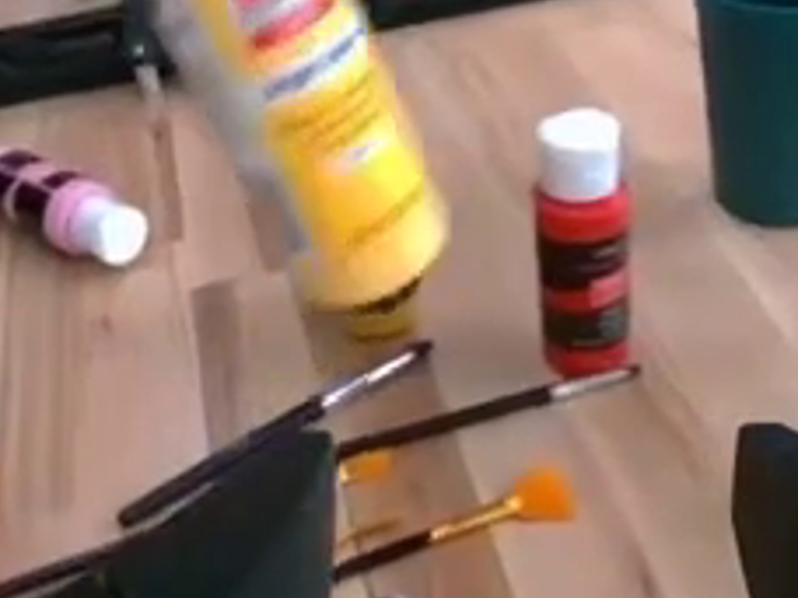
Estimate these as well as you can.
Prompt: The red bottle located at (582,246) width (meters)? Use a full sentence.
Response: The red bottle located at (582,246) is approximately 0.031 m in width.

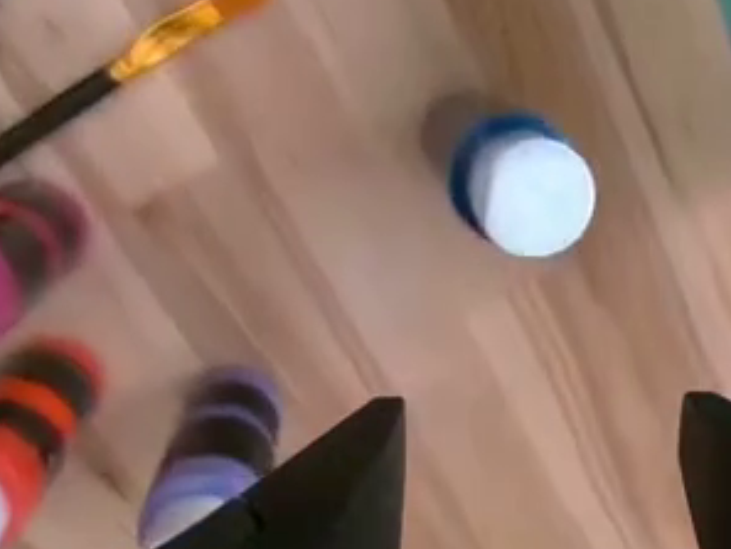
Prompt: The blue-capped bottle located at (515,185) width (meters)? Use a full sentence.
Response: The blue-capped bottle located at (515,185) is approximately 0.029 m in width.

